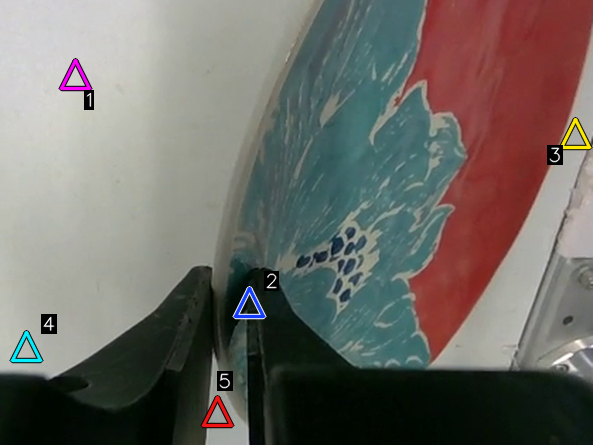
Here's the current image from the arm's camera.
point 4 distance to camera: 0.27 meters
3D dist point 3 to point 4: 0.29 meters
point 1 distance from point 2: 0.15 meters
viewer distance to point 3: 0.27 meters
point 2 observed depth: 0.12 meters
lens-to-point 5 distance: 0.31 meters
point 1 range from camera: 0.21 meters
